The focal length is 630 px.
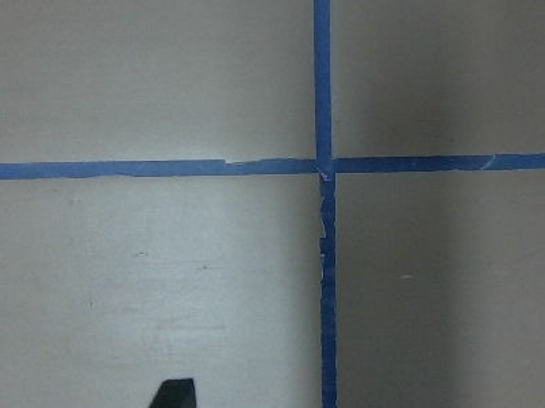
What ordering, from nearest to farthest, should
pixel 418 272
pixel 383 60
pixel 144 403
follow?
pixel 383 60
pixel 418 272
pixel 144 403

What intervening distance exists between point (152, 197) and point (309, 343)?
0.140m

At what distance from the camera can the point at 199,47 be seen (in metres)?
0.388

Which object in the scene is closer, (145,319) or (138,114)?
(138,114)

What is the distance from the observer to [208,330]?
0.423 m

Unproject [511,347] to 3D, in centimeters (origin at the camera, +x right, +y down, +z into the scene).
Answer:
(15.9, 9.6, 41.2)

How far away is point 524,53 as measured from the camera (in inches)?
14.72

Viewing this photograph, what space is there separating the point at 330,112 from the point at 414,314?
0.144 meters

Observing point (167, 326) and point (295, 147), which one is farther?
point (167, 326)

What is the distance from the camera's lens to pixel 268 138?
15.58 inches

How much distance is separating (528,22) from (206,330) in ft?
0.934

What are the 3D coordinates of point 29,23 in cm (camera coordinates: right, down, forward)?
(-14.8, -11.0, 39.2)

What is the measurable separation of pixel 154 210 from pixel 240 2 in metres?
0.141

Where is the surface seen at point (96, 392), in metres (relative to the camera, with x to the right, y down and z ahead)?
(-0.115, 0.124, 0.436)

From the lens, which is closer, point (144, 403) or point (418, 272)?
point (418, 272)

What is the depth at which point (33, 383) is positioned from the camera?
438 mm

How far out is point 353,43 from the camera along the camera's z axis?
1.248 ft

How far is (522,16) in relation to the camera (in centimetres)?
37.0

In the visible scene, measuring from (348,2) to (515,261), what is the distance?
0.199m

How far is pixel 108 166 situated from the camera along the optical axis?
40.6cm

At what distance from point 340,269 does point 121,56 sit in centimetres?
19.2

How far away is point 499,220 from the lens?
39.6 centimetres

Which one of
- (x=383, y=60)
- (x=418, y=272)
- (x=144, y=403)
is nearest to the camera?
(x=383, y=60)
